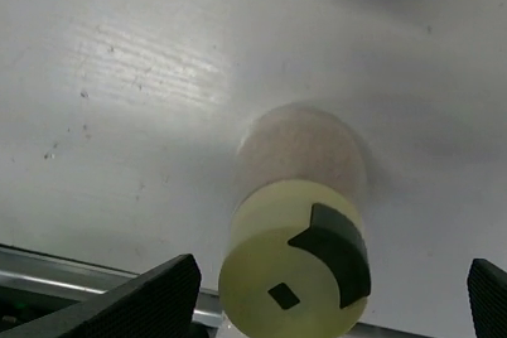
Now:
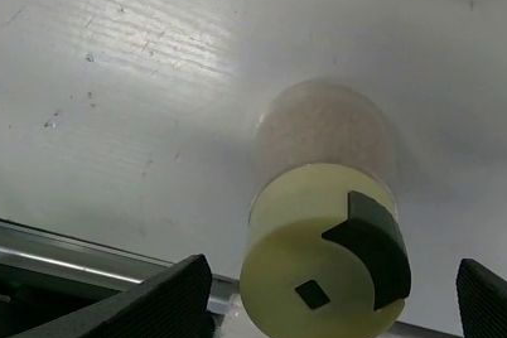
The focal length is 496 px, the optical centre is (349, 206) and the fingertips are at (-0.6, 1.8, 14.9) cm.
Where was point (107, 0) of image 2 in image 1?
[98, 42]
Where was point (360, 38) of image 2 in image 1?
[328, 66]
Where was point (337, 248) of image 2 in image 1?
[303, 253]
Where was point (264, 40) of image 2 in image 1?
[241, 71]
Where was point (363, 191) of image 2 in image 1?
[327, 202]
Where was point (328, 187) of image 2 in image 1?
[295, 200]
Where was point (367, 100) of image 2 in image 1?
[339, 120]
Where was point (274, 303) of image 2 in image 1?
[250, 304]
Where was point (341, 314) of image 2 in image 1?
[310, 313]
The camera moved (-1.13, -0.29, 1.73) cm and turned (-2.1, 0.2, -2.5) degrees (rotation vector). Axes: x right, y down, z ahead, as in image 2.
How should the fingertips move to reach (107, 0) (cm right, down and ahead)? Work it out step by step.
Same point in image 1: (98, 42)
Lens distortion: small
Without the rotation = (98, 42) rotated by (2.1, -0.2, 2.5) degrees = (100, 10)
Parallax in y = 10 - 0 = 10 px
Pixels from centre = 10 - 206 = -196 px
Depth = (focal length · move down - pixels from centre · move ahead) / parallax = (496 · (-0.29) - (-196) · 1.73) / 10 = (-143.84 - (-339.08)) / 10 = 195.24 / 10 = 19.5 cm
Right of the camera ≈ -9.7 cm
Down from the camera ≈ -8.2 cm
From the fingertips = (right, down, depth) - fingertips = (-9.7, -8.2, 19.5) - (-0.6, 1.8, 14.9) = (-9.1, -10.0, 4.6) cm
Between the fingers? no
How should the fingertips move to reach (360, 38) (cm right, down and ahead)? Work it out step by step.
Same point in image 1: (328, 66)
Lens distortion: small
Without the rotation = (328, 66) rotated by (2.1, -0.2, 2.5) degrees = (333, 45)
Parallax in x = 333 - 360 = -27 px
Pixels from centre = 333 - 349 = -16 px
Depth = (focal length · move right - pixels from centre · move ahead) / parallax = (496 · (-1.13) - (-16) · 1.73) / (-27) = (-560.48 - (-27.68)) / (-27) = -532.8 / (-27) = 19.7 cm
Right of the camera = (x - centre x) · depth / focal length = (360 - 349) · 19.7 / 496 = 0.4 cm
Down from the camera = (y - centre y) · depth / focal length = (38 - 206) · 19.7 / 496 = -6.7 cm
From the fingertips = (right, down, depth) - fingertips = (0.4, -6.7, 19.7) - (-0.6, 1.8, 14.9) = (1.0, -8.5, 4.8) cm
Between the fingers? no
